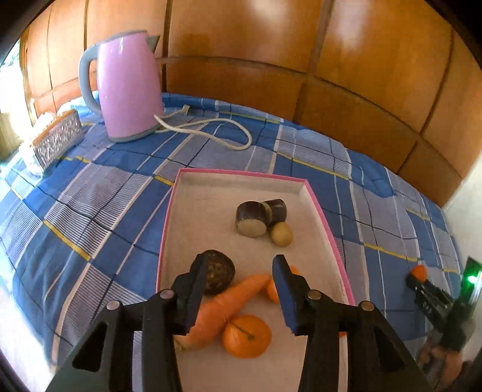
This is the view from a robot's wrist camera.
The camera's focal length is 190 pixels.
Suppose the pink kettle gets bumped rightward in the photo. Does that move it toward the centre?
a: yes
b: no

a

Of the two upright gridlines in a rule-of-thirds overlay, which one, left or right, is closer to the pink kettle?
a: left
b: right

a

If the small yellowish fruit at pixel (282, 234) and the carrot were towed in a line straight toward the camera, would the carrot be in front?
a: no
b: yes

b

